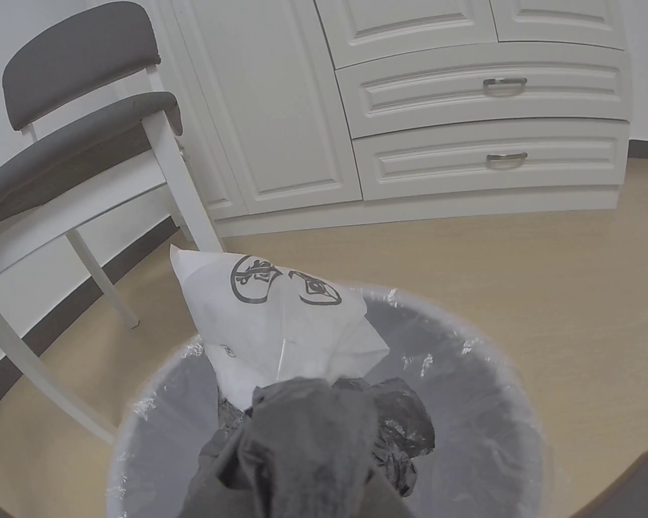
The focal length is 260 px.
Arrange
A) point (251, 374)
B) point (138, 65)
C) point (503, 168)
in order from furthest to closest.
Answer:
point (503, 168) → point (138, 65) → point (251, 374)

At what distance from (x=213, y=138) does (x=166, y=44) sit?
35.4 centimetres

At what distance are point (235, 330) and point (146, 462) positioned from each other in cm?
12.7

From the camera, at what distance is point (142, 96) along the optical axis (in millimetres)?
183

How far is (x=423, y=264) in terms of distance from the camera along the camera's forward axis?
58.7 centimetres

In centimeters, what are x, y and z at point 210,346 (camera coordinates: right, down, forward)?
(-5.4, 4.2, 11.3)

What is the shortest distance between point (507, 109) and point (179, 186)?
27.99 inches

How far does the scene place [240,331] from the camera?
0.314 feet

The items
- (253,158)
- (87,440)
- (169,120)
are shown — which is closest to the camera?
(169,120)

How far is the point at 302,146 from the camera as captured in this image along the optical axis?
0.70 m

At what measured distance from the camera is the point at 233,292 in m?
0.10

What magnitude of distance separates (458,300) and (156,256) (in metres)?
1.14

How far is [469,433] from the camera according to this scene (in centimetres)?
11.4

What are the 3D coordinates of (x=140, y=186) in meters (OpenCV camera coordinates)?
(-0.189, -0.076, 0.224)

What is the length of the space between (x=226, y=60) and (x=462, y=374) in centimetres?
84.4

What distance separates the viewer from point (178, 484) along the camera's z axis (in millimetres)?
130

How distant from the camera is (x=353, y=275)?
24.13 inches

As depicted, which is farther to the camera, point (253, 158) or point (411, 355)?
point (253, 158)

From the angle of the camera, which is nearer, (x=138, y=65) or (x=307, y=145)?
(x=138, y=65)

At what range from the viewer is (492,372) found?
11.5cm

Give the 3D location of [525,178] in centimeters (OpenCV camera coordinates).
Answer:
(54.4, -20.8, 59.2)

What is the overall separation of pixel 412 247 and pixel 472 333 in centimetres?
53.6

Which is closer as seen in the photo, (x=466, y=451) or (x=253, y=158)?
(x=466, y=451)
